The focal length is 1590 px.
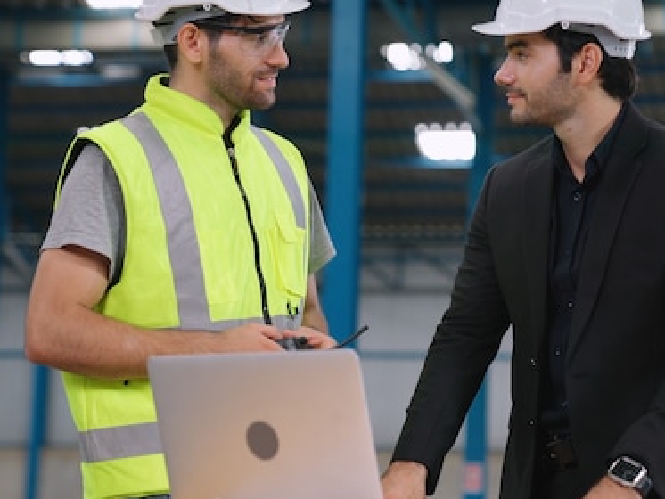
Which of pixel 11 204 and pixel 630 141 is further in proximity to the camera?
pixel 11 204

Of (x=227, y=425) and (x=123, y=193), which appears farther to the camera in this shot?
(x=123, y=193)

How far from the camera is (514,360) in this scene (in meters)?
4.09

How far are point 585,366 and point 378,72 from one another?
60.9ft

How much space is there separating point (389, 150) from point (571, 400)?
22209 millimetres

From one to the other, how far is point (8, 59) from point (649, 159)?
1857 centimetres

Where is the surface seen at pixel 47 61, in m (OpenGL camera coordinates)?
(-3.87, 2.56, -21.87)

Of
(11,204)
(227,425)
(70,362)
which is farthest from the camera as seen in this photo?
(11,204)

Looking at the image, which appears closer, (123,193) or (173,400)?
(173,400)

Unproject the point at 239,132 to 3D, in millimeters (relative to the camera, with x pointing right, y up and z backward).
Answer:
(-254, 321, -4392)

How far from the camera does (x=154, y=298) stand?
4014 mm

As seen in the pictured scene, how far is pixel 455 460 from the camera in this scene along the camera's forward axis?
2973 cm

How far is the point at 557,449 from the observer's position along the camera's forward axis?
3.90 m

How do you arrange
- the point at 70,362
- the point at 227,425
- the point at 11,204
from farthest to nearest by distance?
the point at 11,204
the point at 70,362
the point at 227,425

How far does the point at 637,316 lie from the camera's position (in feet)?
12.6

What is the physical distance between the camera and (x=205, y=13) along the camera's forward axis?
4305 millimetres

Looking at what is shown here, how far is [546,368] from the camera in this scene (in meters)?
3.97

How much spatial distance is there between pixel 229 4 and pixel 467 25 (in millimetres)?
15356

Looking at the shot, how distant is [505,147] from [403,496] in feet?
72.5

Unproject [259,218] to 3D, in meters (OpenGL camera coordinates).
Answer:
(-0.19, 0.08, -4.27)

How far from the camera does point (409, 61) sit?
2190 centimetres

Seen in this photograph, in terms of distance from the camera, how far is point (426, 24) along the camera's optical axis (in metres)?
19.1

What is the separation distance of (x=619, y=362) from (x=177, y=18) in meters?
1.53
